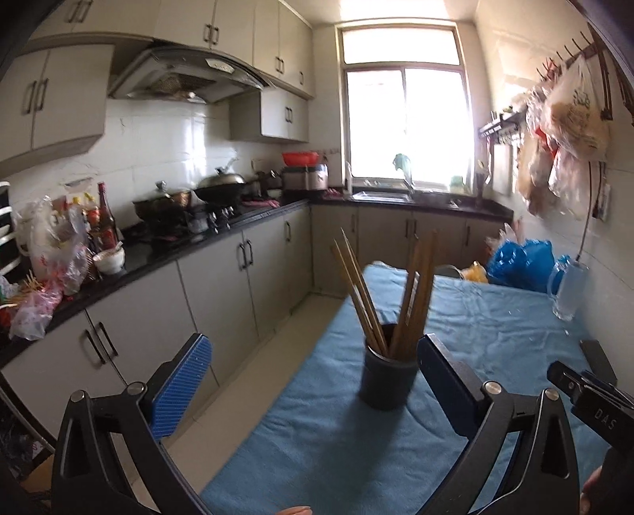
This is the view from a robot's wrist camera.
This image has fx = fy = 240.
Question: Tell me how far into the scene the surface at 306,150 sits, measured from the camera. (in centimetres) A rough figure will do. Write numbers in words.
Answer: Two hundred eleven centimetres.

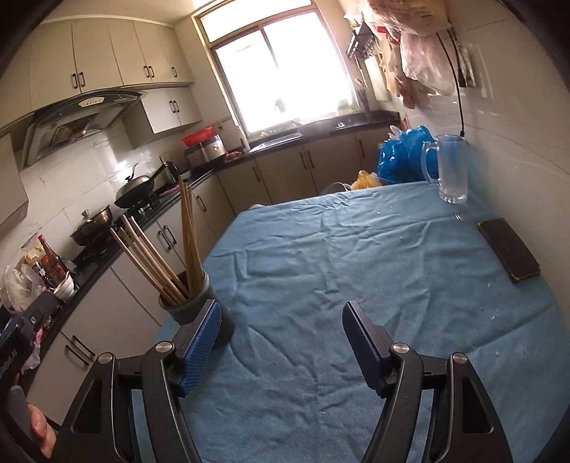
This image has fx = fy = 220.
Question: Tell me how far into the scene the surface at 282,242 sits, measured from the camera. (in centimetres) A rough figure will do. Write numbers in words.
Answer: Forty-eight centimetres.

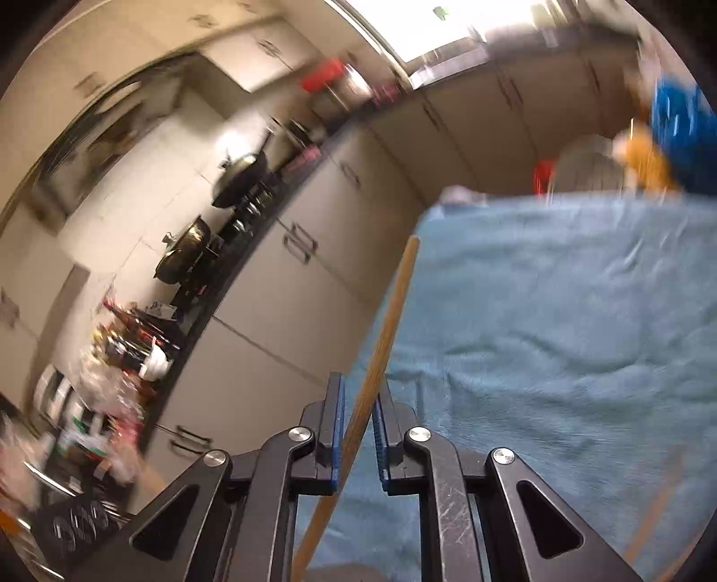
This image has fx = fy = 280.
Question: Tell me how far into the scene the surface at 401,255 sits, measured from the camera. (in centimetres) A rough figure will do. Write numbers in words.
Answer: One hundred thirty-five centimetres.

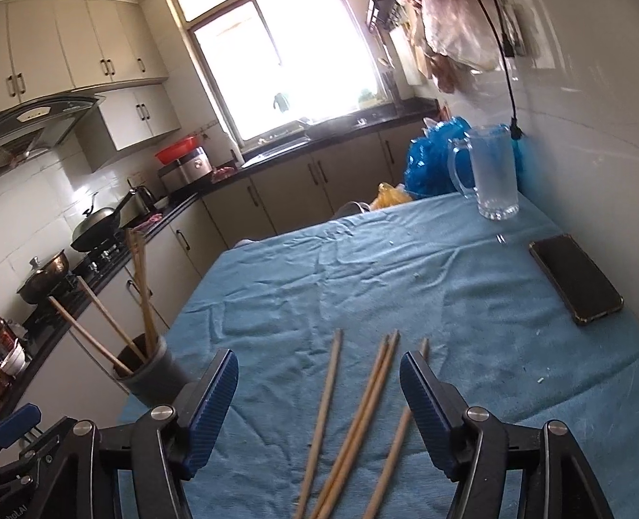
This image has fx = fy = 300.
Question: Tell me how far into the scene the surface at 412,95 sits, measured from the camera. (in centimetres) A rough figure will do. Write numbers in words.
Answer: One hundred sixty-four centimetres.

